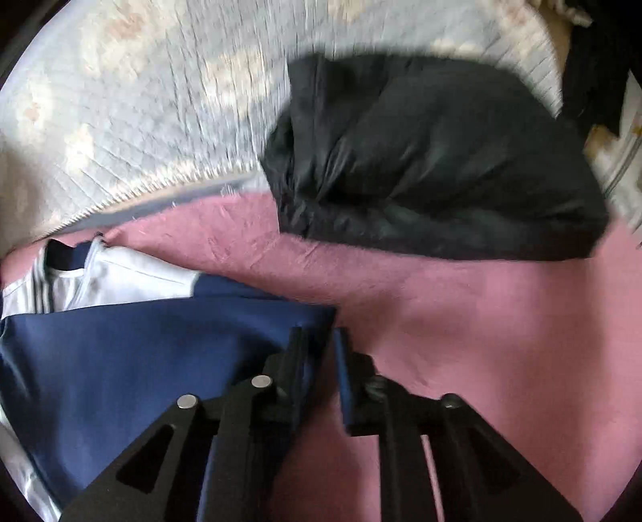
Which one is deeper in the image, pixel (334, 280) or pixel (228, 331)?
=> pixel (334, 280)
Estimate how far from the lens the folded black garment at pixel (433, 161) is. I need it in centimeters. Digits only.
=> 10.5
Locate any blanket and estimate the distance from the camera (centimeters).
=> (502, 321), 12.8 cm
Let me know the depth of pixel (506, 122). I need it in centimeters. Digits only.
=> 9.2
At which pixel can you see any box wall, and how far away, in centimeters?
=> not in frame
